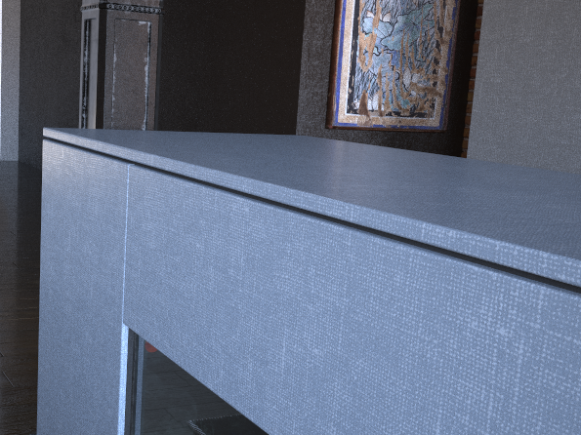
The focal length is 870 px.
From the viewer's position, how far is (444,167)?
1309 mm

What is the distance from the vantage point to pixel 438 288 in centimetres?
70

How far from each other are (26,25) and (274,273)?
8863mm

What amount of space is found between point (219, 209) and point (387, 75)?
12.3 feet

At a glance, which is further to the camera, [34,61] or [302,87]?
[34,61]

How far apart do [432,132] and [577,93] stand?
1.43m

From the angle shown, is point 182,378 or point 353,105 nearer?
point 182,378

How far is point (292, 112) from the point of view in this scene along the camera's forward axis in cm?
450

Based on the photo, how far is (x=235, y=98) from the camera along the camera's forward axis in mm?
5033

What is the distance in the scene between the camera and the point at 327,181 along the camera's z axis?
980 mm

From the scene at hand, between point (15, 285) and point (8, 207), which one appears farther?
point (8, 207)

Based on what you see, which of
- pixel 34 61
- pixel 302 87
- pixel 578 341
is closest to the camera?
pixel 578 341

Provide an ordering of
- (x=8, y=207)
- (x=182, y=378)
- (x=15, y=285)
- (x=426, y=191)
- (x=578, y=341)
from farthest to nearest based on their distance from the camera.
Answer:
(x=8, y=207), (x=15, y=285), (x=182, y=378), (x=426, y=191), (x=578, y=341)

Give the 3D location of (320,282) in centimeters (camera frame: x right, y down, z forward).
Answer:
(3, 6, 84)

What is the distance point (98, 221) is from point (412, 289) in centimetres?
80

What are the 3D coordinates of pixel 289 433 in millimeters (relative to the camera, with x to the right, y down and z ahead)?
(-1, 224, 893)

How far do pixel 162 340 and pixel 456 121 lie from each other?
4046mm

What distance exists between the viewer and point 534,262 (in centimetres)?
61

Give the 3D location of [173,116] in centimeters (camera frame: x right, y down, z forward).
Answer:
(-79, -68, 580)

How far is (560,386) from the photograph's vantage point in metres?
0.59

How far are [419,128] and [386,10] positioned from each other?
0.66 metres

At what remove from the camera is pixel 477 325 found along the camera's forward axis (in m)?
0.66

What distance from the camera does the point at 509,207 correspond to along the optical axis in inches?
33.6
